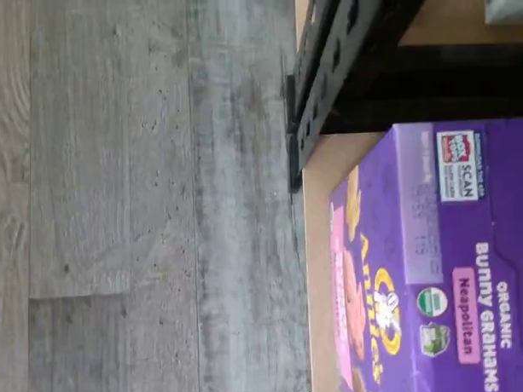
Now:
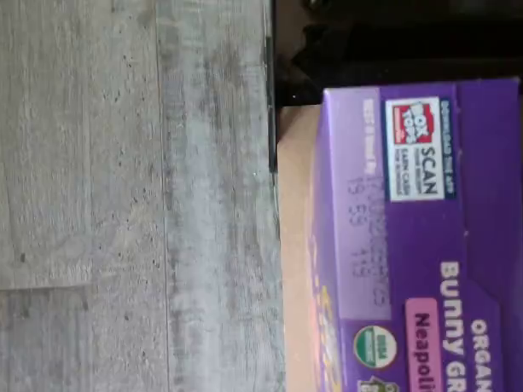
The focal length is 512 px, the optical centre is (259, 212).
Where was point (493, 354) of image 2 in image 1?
[511, 305]
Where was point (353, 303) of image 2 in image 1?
[416, 272]
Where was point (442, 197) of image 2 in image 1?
[476, 198]
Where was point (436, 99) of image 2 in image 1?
[471, 131]
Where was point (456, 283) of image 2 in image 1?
[486, 257]
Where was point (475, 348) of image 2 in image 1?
[500, 302]
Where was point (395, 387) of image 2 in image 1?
[446, 329]
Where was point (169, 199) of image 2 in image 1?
[199, 216]
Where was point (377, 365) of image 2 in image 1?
[433, 314]
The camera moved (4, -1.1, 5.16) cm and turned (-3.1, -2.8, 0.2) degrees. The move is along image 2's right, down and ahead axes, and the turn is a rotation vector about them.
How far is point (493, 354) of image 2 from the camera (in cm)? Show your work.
In image 1: (511, 305)
Lens distortion: small
With the camera's turn undone = (511, 305) rotated by (3.1, 2.8, -0.2) degrees = (541, 278)
Disparity in y = 278 − 354 = -76 px
Pixels from centre = 278 − 212 = 66 px
Depth = (focal length × move down − pixels from centre × move ahead) ÷ disparity = (512 × (-1.1) − 66 × 5.16) ÷ (-76) = (-563.2 − 340.56) ÷ (-76) = -903.76 ÷ (-76) = 11.9 cm
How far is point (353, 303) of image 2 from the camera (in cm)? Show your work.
In image 1: (416, 272)
Lens distortion: small
With the camera's turn undone = (416, 272) rotated by (3.1, 2.8, -0.2) degrees = (443, 244)
Disparity in x = 443 − 353 = 90 px
Pixels from centre = 443 − 259 = 184 px
Depth = (focal length × move right − pixels from centre × move ahead) ÷ disparity = (512 × 4 − 184 × 5.16) ÷ 90 = (2048 − 949.44) ÷ 90 = 1098.56 ÷ 90 = 12.2 cm
